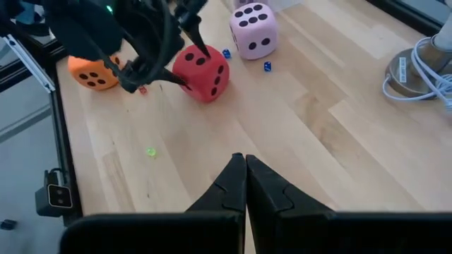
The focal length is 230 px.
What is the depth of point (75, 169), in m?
0.46
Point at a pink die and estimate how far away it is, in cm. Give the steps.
Location: (253, 24)
Edge pixels: (233, 38), (276, 23)
Size in the image = √((276 - 233)² + (38 - 23)²) = 46 px
Real size ≈ 8.5 cm
Distance from the camera = focal length × real size / size in the image = 230 × 8.5 / 46 = 42.5 cm
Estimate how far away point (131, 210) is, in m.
0.40
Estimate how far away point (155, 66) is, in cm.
29.6
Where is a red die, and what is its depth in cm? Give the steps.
Location: (205, 71)
Edge pixels: (184, 90), (220, 53)
Size in the image = √((220 - 184)² + (90 - 53)²) = 52 px
Real size ≈ 9.5 cm
Distance from the camera = focal length × real size / size in the image = 230 × 9.5 / 52 = 42.0 cm
